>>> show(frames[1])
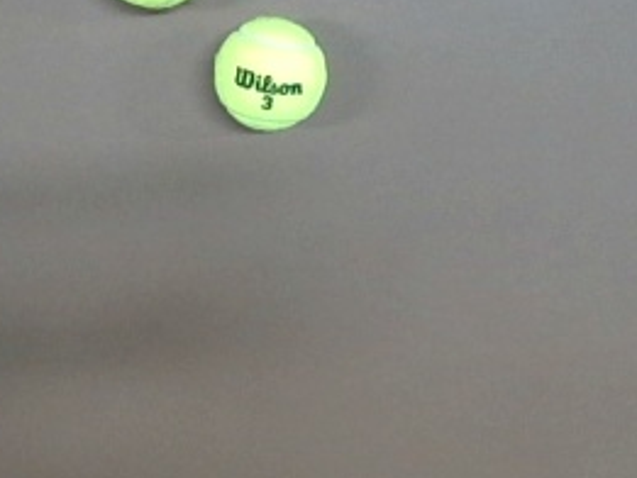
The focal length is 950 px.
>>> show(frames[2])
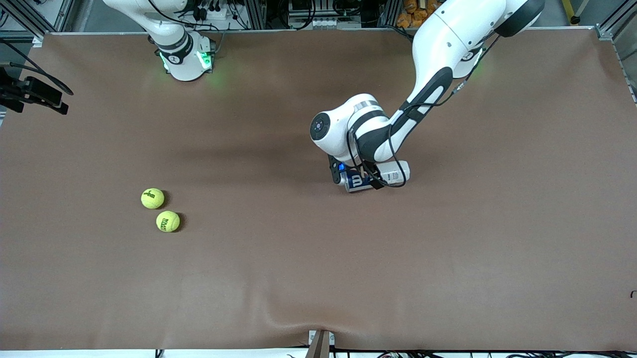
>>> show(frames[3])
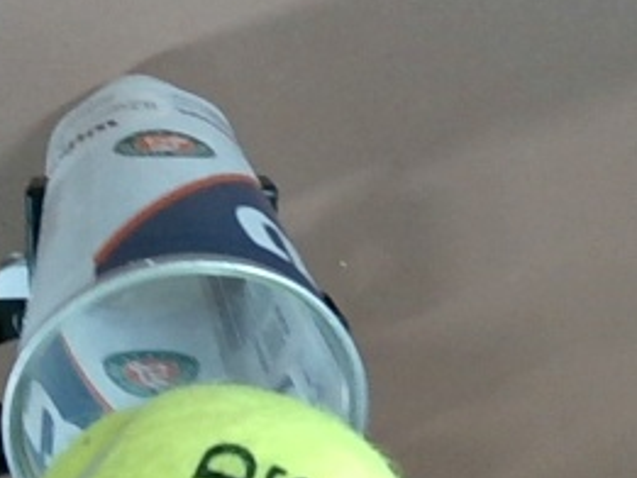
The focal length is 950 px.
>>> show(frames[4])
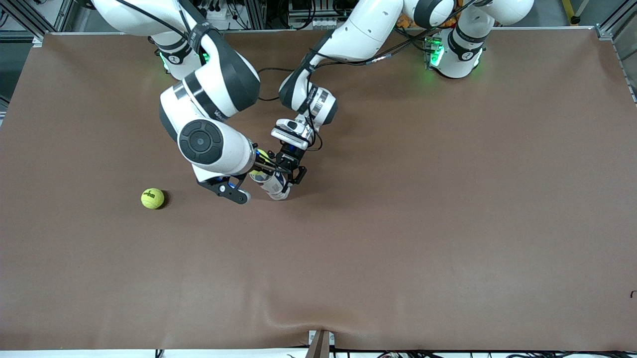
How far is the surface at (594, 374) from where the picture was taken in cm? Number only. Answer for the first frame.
66.3
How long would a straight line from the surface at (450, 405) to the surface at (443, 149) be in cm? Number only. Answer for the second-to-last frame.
12.9
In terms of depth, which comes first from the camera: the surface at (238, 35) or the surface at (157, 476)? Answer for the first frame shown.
surface at (238, 35)
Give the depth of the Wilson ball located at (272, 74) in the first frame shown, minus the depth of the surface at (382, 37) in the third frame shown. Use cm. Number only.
17.2
